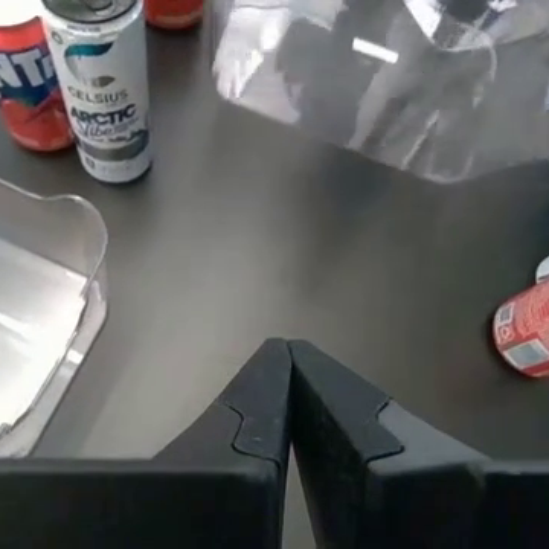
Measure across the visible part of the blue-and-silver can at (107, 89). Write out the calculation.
Actual size ≈ 5.2 cm
Edge pixels: (63, 92), (146, 87)
Size in pixels = sqrt((146 - 63)^2 + (92 - 87)^2) = 83 px
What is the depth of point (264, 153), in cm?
43.2
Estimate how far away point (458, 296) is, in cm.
40.7
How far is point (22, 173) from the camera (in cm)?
39.6
